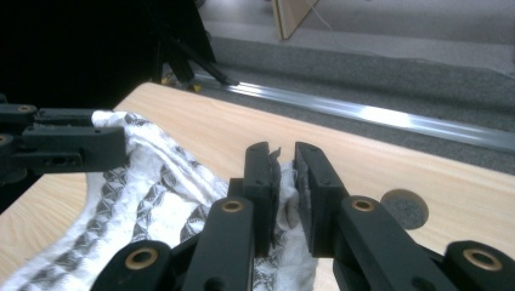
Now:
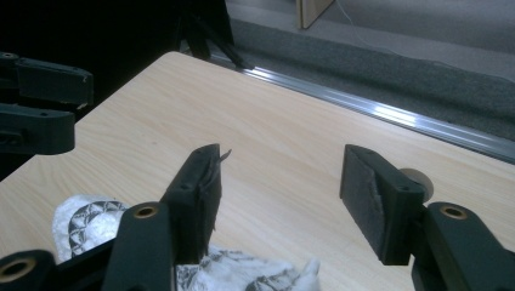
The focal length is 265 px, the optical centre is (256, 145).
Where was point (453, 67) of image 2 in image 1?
[436, 62]
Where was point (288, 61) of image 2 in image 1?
[272, 73]
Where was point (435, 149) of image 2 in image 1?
[425, 165]
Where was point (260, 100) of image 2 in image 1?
[238, 127]
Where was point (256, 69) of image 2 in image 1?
[241, 85]
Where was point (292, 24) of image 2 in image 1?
[272, 36]
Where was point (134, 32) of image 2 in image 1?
[113, 61]
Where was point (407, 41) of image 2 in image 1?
[388, 41]
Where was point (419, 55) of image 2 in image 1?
[401, 53]
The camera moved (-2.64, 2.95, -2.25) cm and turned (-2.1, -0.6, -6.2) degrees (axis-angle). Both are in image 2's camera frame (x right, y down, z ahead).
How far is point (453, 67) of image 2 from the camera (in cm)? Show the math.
Match in image 1: (436, 62)
Lens distortion: small
Corrected for the turn = (436, 62) rotated by (2.1, 0.6, 6.2) degrees = (451, 71)
Disparity in y = 71 - 67 = 4 px, too small to triangulate
Depth by eye ≈ 126.4 cm
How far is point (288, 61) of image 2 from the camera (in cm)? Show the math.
Match in image 1: (272, 73)
Lens distortion: small
Corrected for the turn = (272, 73) rotated by (2.1, 0.6, 6.2) degrees = (283, 65)
Disparity in x = 283 - 288 = -5 px, too small to triangulate
Depth by eye ≈ 150.7 cm
